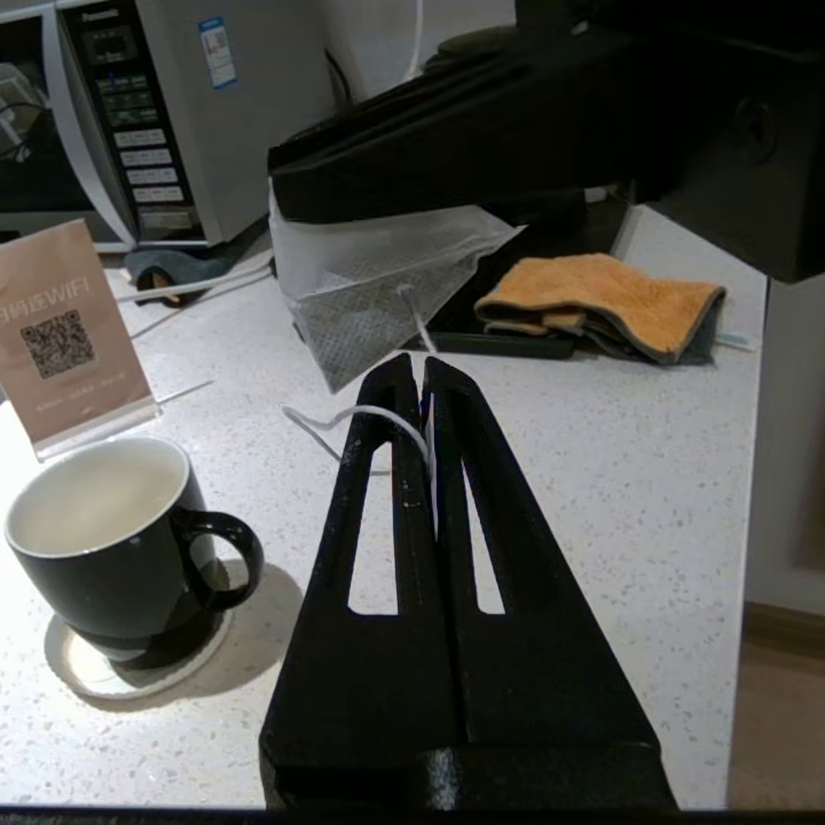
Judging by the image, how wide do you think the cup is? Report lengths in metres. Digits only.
0.121
